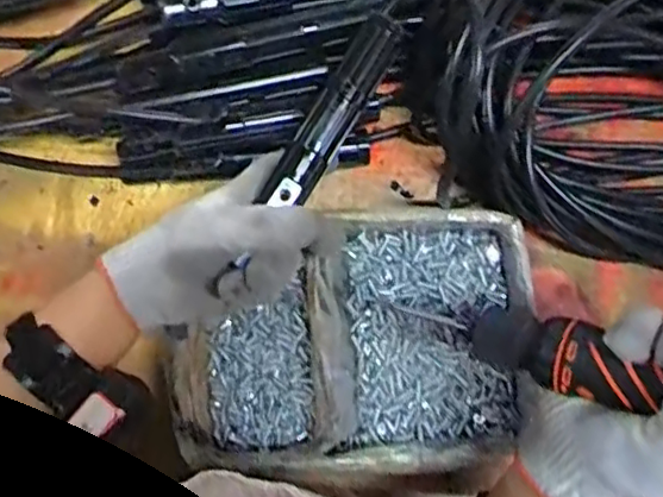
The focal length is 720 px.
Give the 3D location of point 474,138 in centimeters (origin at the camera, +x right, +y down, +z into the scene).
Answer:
(10.6, -8.2, 53.9)

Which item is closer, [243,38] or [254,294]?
[254,294]

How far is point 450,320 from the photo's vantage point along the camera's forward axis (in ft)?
1.791

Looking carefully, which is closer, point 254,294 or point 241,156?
point 254,294

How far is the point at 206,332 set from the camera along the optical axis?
532 millimetres

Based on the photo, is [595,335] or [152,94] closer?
[595,335]

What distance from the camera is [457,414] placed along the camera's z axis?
538 millimetres

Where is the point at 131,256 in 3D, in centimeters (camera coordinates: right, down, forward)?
(-13.1, 0.5, 47.4)

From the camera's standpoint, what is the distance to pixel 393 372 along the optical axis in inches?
21.48

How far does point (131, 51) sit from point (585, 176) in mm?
378

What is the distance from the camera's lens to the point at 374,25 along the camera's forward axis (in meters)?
0.488

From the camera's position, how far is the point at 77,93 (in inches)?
20.68

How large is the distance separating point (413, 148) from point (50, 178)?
11.76 inches

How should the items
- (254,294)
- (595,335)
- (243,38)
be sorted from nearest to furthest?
(595,335) < (254,294) < (243,38)

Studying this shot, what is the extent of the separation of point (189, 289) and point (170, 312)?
2.2 centimetres

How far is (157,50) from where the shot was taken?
1.711ft

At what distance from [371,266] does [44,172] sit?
273 millimetres

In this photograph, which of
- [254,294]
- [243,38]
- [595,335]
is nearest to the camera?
[595,335]

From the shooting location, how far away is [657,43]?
57.8 centimetres

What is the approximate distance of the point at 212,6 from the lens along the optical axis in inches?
20.28

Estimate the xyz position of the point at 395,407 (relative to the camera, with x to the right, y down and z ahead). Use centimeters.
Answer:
(4.8, 11.9, 54.1)

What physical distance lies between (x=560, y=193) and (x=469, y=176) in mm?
69

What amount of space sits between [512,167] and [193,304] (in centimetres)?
25.7
